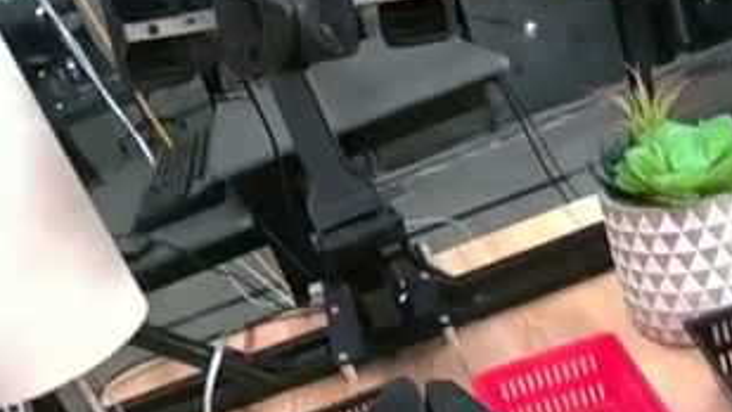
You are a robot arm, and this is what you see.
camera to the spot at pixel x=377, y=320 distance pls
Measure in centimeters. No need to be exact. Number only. 77
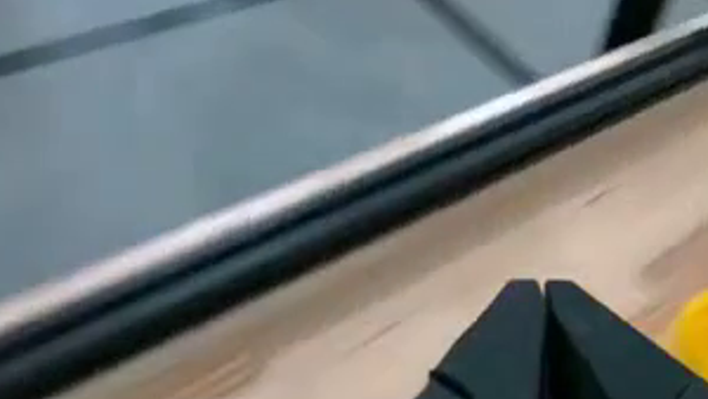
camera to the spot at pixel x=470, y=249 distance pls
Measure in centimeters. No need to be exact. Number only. 31
